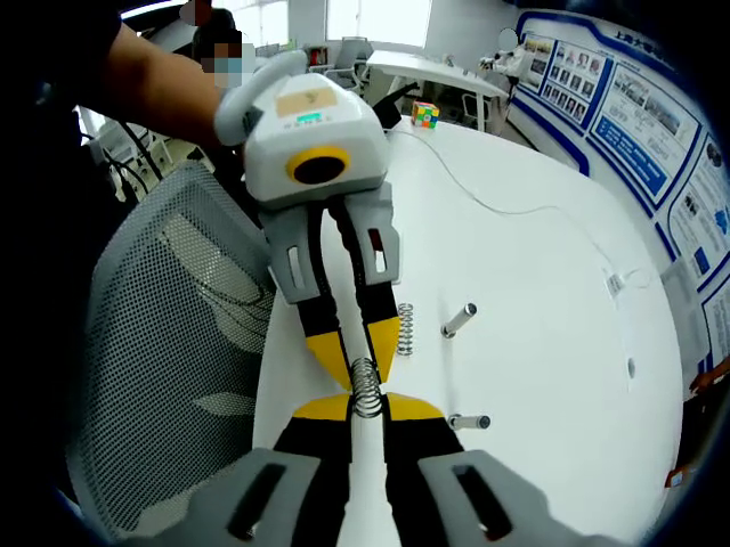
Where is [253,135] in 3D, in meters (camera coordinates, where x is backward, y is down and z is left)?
(-0.073, -0.057, 0.045)

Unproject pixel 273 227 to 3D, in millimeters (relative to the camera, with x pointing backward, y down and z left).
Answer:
(-133, -32, 57)

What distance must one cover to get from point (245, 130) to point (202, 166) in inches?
5.19

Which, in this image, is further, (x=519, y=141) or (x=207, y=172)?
(x=519, y=141)

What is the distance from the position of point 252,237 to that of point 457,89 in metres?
2.407

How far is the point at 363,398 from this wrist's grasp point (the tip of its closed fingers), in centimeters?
1.2

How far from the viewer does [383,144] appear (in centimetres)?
9.4

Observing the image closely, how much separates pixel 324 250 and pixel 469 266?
0.600 ft

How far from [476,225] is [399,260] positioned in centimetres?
24.6

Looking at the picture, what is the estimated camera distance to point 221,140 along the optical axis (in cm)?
8.3

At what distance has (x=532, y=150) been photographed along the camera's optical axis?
556mm

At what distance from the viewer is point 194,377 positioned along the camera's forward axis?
16.3 cm

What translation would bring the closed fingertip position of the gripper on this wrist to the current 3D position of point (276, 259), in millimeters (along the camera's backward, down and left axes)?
(-9, -75, 59)

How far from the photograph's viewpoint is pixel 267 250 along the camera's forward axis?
0.255 metres

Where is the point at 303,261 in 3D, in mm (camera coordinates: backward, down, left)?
(-137, -12, 38)

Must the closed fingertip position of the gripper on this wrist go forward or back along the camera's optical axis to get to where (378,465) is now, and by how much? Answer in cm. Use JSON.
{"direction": "forward", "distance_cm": 4.4}

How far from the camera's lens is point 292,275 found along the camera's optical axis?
0.138 m

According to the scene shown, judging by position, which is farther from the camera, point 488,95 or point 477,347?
point 488,95

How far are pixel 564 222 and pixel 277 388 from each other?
1.875ft

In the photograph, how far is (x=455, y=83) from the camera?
51.14 inches

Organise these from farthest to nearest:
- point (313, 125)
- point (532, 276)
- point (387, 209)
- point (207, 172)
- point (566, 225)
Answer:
point (566, 225), point (532, 276), point (207, 172), point (387, 209), point (313, 125)

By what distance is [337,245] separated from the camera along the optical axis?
290mm

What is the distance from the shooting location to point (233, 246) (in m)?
0.218

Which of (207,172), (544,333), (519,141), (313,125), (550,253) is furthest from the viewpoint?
(519,141)

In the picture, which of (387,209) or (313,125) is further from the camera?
(387,209)

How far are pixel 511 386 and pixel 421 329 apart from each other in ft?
0.407

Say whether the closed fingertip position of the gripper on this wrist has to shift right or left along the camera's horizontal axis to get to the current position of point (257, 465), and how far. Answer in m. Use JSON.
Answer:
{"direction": "left", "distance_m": 0.034}
